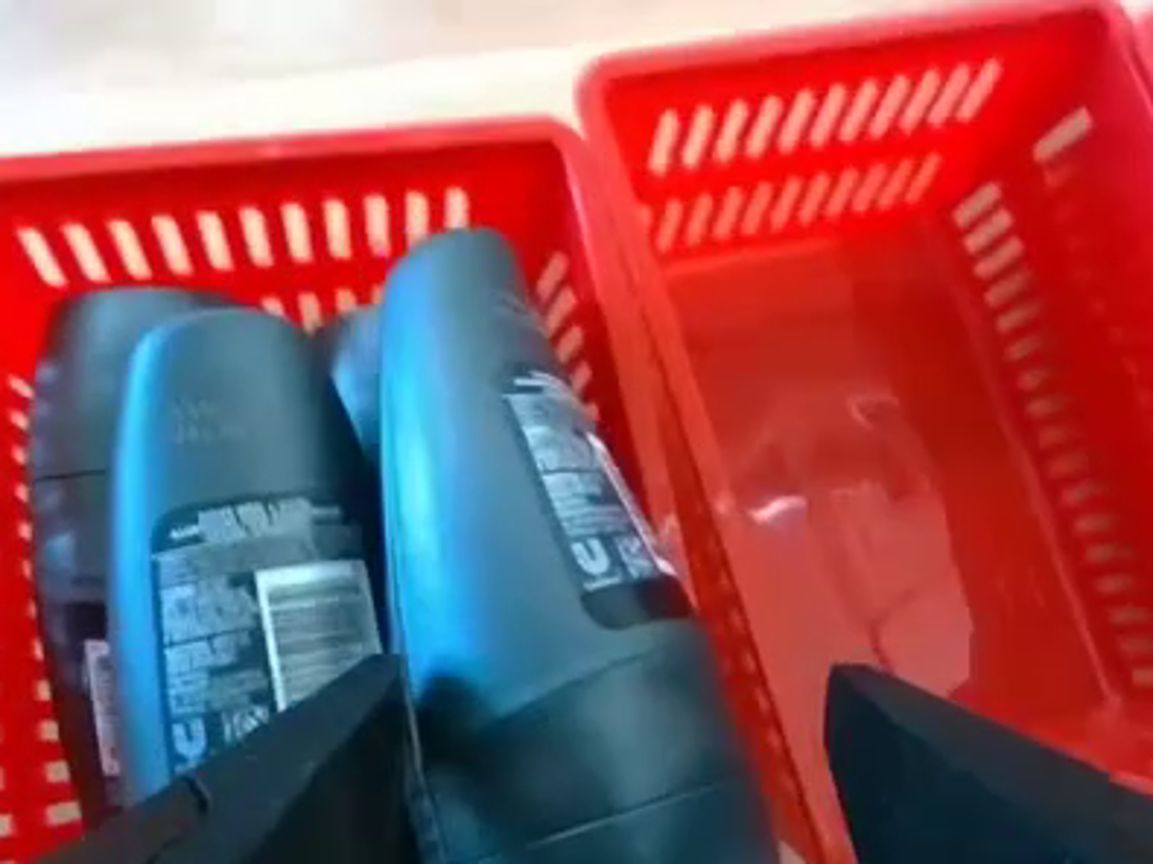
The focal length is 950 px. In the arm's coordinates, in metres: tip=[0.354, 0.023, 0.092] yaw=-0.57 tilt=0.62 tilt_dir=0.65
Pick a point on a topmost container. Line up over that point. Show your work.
Topmost container: pixel (556, 672)
Spot straight below the gripper: (602, 703)
Error right in the image ≈ -0.005 m
Error up in the image ≈ 0.004 m
Image right, in the arm's axes = (cos(yaw), sin(yaw)) = (cos(-0.57), sin(-0.57)) = (0.842, -0.540)
Image up, in the arm's axes = (-sin(yaw), cos(yaw)) = (0.540, 0.842)
Move = error right × image right + error up × image up = -0.005 × (0.842, -0.540) + 0.004 × (0.540, 0.842) = (-0.002, 0.006) m
Goal = tip + move = (0.354, 0.023) + (-0.002, 0.006) = (0.352, 0.029) m
Distance to move = √((-0.002)² + 0.006²) = 0.006 m
Lined up before the move (within 0.02 m)? 0.006 < 0.02, so yes
